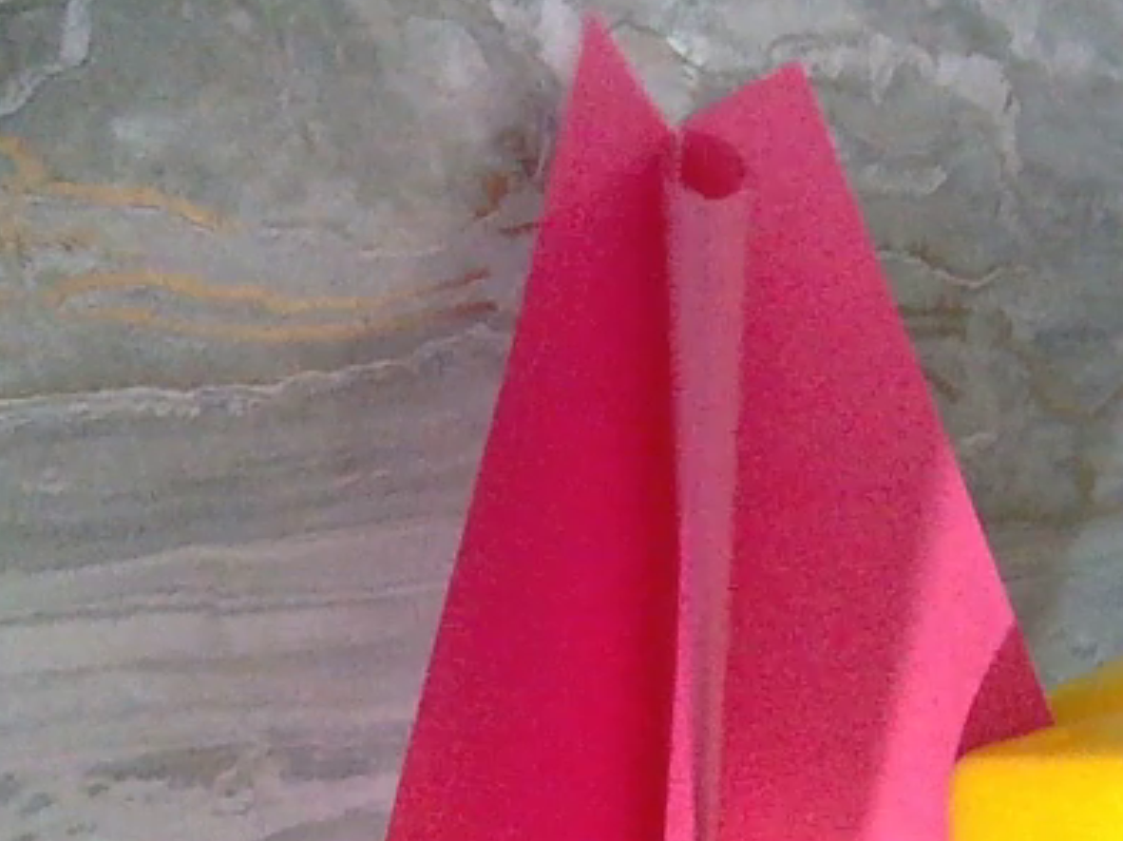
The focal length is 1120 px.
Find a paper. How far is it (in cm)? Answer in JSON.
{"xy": [731, 640], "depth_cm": 11.6}
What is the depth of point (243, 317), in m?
0.112
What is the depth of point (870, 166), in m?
0.145
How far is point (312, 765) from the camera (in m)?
0.119
